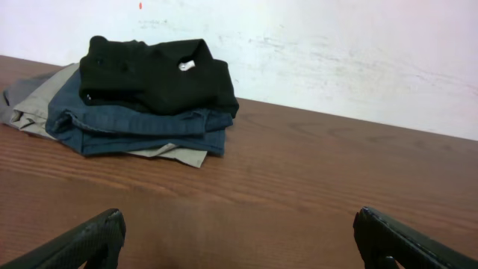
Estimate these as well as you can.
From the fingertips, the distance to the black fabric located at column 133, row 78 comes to 0.319 metres.
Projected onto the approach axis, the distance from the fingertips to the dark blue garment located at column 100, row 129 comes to 0.208 metres.
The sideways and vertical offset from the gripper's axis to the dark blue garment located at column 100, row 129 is 0.179 metres left and 0.057 metres down.
